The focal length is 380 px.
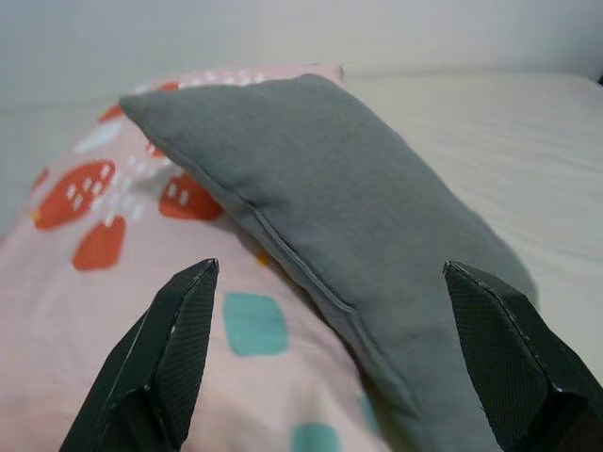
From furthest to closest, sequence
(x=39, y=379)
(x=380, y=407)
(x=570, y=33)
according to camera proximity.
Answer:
(x=570, y=33)
(x=380, y=407)
(x=39, y=379)

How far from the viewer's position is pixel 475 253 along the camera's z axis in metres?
0.326

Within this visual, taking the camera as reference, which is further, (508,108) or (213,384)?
(508,108)

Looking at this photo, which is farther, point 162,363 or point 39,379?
point 39,379

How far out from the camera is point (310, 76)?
0.445 meters

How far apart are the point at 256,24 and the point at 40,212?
0.630m

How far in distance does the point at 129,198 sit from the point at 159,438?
12.76 inches

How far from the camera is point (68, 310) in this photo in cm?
28.3

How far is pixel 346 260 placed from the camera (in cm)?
27.9

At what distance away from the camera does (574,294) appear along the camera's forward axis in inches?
19.73

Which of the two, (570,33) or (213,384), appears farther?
(570,33)

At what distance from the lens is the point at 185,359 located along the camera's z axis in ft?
0.263

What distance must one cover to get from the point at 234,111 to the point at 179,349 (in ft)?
0.829

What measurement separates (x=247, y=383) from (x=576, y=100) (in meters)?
1.017

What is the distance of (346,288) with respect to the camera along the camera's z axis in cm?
27.8

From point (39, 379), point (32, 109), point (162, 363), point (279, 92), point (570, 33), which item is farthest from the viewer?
point (570, 33)

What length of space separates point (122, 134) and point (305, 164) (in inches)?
10.46

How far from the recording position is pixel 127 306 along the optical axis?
0.935ft

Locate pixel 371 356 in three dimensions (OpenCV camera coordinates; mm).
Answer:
(51, 98, 281)

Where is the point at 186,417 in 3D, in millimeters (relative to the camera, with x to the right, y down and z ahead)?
(-24, 41, 80)

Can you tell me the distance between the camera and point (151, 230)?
33.1 centimetres

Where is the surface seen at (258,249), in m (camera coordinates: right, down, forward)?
(-0.038, 0.023, 0.329)

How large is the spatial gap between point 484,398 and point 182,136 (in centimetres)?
25.3
